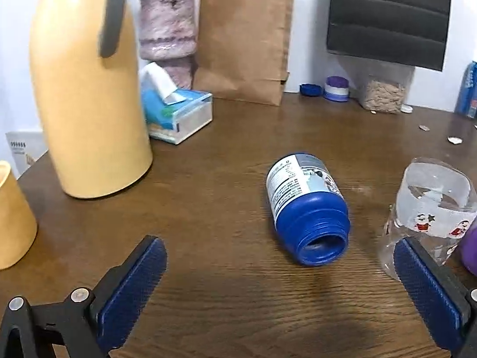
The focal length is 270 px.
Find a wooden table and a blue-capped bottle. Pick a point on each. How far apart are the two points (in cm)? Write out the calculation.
Wooden table: at (237, 341), depth ≈ 15.5 cm
Blue-capped bottle: at (307, 214), depth ≈ 19.6 cm
Difference in the image plane ≈ 9.9 cm
Depth difference = 19.6 − 15.5 = 4.1 cm
Straight-line distance = √(difference in the image plane² + depth difference²) = √(9.9² + 4.1²) = 10.7 cm
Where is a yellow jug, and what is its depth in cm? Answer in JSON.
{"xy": [88, 78], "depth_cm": 20.3}
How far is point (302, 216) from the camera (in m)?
0.197
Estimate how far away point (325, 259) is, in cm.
20.7
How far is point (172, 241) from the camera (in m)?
0.228
